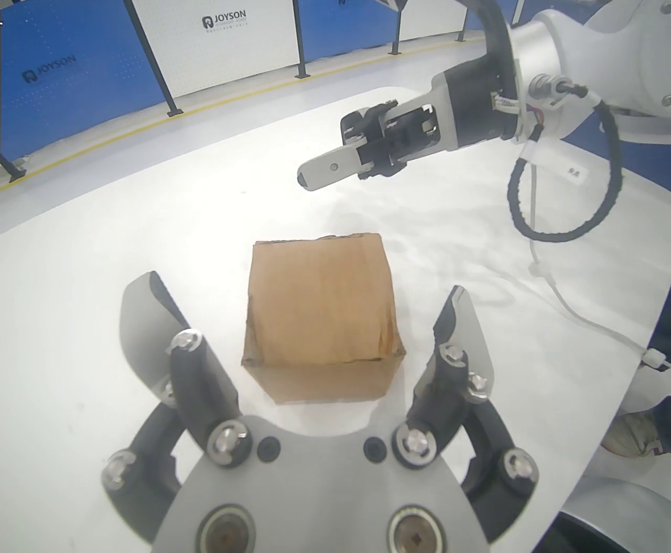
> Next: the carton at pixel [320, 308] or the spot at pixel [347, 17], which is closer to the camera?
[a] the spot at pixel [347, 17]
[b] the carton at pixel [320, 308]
[b] the carton at pixel [320, 308]
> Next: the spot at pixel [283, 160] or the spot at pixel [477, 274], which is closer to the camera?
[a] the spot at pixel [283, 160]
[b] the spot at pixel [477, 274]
[b] the spot at pixel [477, 274]
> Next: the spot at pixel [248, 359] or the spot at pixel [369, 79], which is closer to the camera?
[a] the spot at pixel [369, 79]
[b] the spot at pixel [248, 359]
[b] the spot at pixel [248, 359]
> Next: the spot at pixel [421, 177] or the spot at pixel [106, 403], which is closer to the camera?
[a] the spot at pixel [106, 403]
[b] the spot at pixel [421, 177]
[a] the spot at pixel [106, 403]
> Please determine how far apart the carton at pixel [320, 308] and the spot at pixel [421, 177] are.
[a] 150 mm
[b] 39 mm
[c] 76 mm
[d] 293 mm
[d] 293 mm
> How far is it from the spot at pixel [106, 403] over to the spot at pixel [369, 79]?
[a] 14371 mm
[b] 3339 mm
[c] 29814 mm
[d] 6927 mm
[b] 3339 mm
